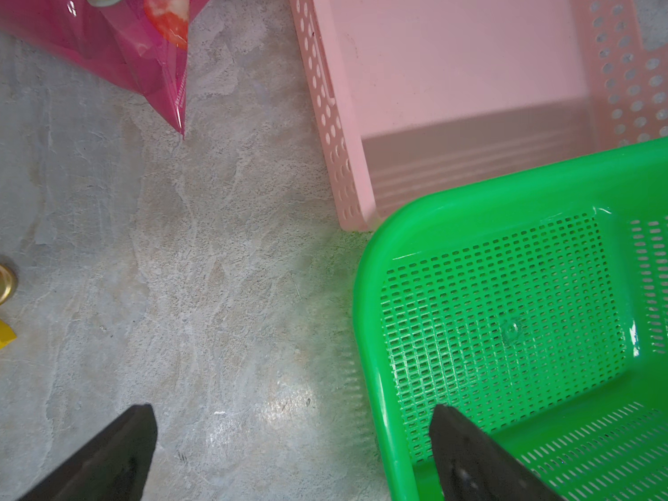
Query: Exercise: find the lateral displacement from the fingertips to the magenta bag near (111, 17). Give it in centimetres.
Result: left: 9.5 centimetres
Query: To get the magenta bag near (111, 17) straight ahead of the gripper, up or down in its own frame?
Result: up
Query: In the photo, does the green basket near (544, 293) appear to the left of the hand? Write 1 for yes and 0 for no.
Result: 0
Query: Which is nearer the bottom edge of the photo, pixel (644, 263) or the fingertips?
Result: the fingertips
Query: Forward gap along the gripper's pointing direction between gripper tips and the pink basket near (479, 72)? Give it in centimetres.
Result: around 27.5 centimetres
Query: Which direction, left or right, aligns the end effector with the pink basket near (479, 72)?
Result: right
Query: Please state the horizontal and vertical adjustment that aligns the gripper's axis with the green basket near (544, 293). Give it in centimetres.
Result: right: 24.8 centimetres, then down: 8.9 centimetres
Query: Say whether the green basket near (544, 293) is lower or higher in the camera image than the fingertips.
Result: higher
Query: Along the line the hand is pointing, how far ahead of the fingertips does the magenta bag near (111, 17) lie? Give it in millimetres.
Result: around 124 millimetres
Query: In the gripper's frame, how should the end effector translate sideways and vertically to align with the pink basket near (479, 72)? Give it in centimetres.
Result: right: 18.3 centimetres, then up: 9.5 centimetres
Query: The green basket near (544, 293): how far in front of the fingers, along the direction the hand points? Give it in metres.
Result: around 0.181 metres
